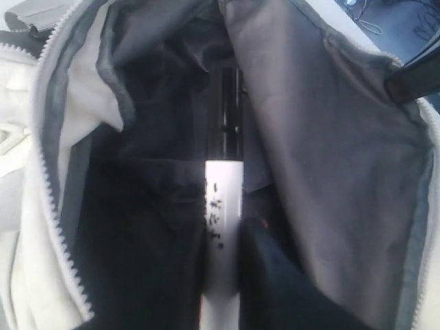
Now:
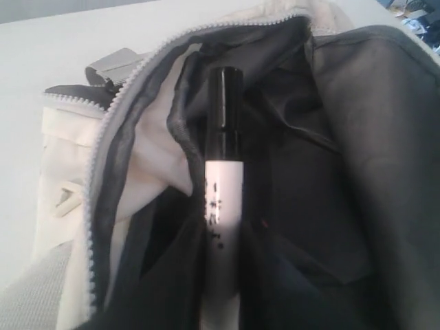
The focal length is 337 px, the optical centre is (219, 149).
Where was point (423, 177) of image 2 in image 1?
[305, 110]
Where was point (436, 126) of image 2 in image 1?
[317, 70]
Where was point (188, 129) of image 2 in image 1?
[115, 73]
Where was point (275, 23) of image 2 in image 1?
out of view
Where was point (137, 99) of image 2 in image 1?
[67, 45]
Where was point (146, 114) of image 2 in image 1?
[75, 59]
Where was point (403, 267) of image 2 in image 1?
[287, 177]
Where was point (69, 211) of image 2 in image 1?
[10, 148]
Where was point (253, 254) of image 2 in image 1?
on the gripper
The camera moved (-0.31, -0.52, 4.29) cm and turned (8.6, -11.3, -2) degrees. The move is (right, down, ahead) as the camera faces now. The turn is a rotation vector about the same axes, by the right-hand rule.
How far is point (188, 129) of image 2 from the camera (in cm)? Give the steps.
Match in image 1: (115, 73)
Lens distortion: small
Without the rotation = (115, 73) rotated by (-8.6, 11.3, 2) degrees = (188, 125)
Disparity in y = 125 - 129 = -4 px, too small to triangulate
Depth by eye ≈ 17.7 cm
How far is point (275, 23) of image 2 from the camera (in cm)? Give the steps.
Match in image 1: out of view, so can't triangulate
Depth by eye ≈ 22.7 cm
